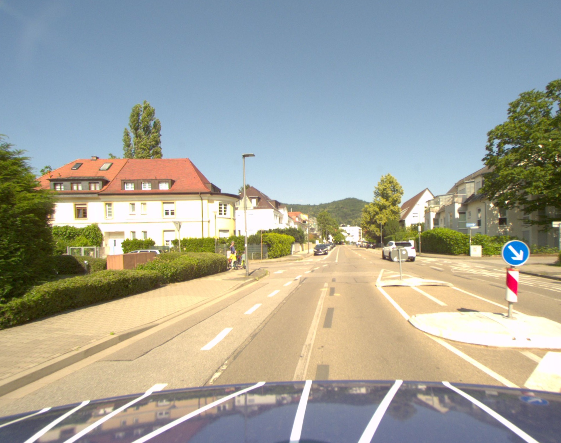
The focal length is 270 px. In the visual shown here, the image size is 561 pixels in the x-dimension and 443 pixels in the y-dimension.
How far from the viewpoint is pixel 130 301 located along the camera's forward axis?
8.06 meters

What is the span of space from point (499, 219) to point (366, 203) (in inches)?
1704

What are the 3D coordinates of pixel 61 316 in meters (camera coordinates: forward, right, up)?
(6.34, -4.81, -2.13)

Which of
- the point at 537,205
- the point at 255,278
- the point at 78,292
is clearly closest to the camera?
the point at 78,292

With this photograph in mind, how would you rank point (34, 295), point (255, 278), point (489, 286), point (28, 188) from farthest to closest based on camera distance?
point (255, 278)
point (489, 286)
point (28, 188)
point (34, 295)

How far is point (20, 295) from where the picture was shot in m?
5.75

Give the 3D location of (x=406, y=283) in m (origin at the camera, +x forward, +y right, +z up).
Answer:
(8.22, 4.18, -2.03)

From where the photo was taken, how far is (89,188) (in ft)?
107

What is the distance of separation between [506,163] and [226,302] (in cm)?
2871

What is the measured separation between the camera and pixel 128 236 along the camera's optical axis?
102 feet

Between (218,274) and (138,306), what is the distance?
659 centimetres

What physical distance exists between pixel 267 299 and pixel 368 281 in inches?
153

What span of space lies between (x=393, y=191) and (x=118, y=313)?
71375mm

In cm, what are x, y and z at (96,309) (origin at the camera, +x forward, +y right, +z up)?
(708, -456, -224)

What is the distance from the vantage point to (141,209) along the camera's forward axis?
31303 millimetres

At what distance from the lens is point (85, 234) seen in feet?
101

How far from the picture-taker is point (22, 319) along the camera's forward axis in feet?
18.0

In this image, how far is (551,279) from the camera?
358 inches

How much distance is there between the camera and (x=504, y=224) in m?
26.5

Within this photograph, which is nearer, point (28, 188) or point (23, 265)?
point (23, 265)

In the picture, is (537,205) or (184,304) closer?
(184,304)

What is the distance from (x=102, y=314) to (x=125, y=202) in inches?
1099

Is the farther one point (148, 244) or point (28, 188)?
point (148, 244)
